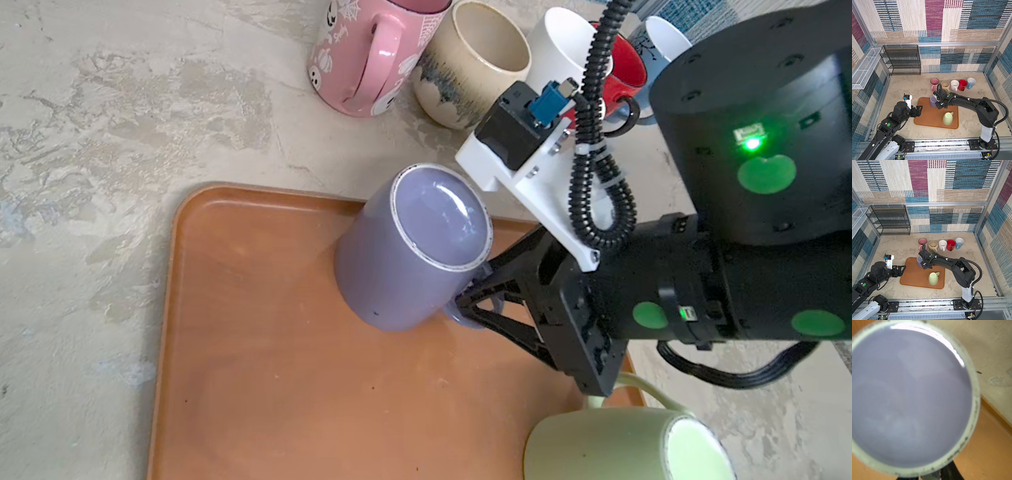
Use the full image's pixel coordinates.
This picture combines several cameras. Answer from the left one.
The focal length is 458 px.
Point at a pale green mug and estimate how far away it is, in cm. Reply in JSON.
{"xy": [627, 469], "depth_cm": 26.2}
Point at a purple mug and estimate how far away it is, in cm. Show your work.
Location: (407, 256)
Endpoints: (367, 201), (455, 296)
Size in the image = sqrt((455 - 367)^2 + (296 - 201)^2) = 129 px
Actual size: about 8.0 cm
Depth = focal length * actual size / size in the image = 458 * 8.0 / 129 = 28.4 cm
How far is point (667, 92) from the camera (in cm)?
17.4
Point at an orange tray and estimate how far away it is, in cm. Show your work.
Location: (316, 391)
Endpoints: (153, 412), (537, 421)
Size in the image = sqrt((537 - 153)^2 + (421 - 412)^2) = 384 px
Actual size: about 26.6 cm
Depth = focal length * actual size / size in the image = 458 * 26.6 / 384 = 31.7 cm
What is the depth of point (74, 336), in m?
0.259
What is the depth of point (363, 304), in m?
0.321
